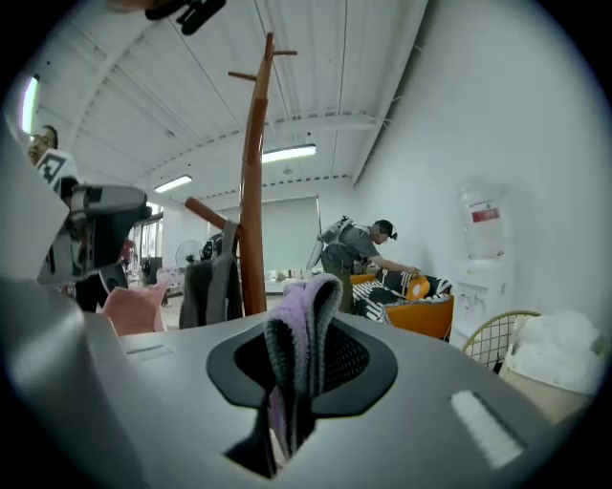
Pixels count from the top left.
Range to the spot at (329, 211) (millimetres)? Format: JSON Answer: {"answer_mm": 3590}
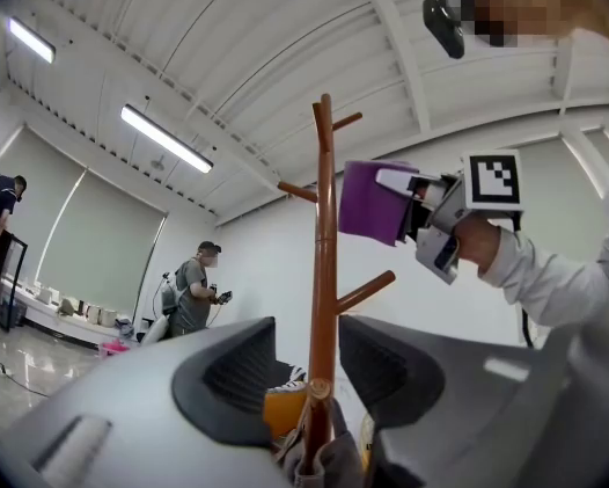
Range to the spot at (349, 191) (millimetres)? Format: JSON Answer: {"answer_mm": 273}
